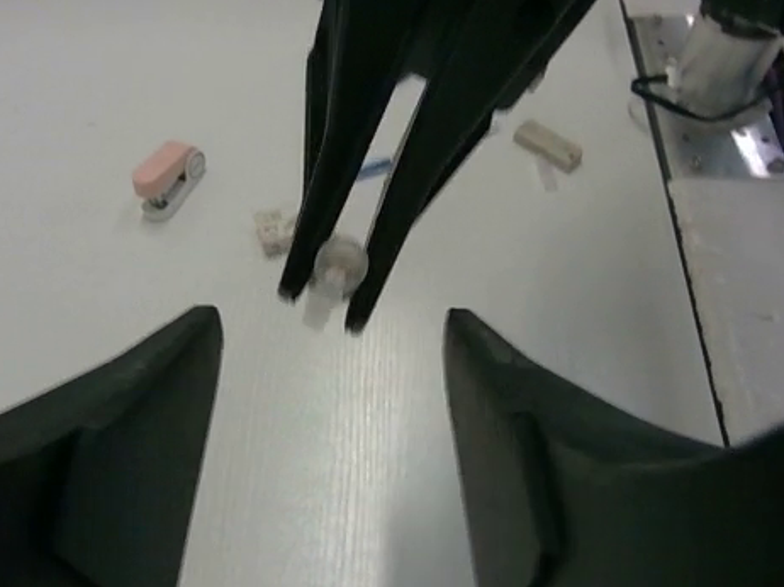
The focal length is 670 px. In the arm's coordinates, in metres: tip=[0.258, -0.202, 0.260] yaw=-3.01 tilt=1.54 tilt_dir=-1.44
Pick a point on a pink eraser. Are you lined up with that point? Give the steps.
Pink eraser: at (163, 168)
Spot straight below the gripper: (380, 575)
Offset right in the image ≈ -0.152 m
Offset up in the image ≈ 0.270 m
Image right, in the arm's axes = (cos(yaw), sin(yaw)) = (cos(-3.01), sin(-3.01)) = (-0.991, -0.131)
Image up, in the arm's axes = (-sin(yaw), cos(yaw)) = (0.131, -0.991)
Move = offset right · image right + offset up · image up = -0.152 · (-0.991, -0.131) + 0.270 · (0.131, -0.991) = (0.186, -0.248) m
Target = tip + move = (0.258, -0.202) + (0.186, -0.248) = (0.444, -0.450) m
Distance to move = √(0.186² + (-0.248)²) = 0.310 m
Lined up (within 0.02 m)? 0.310 ≥ 0.02, so no
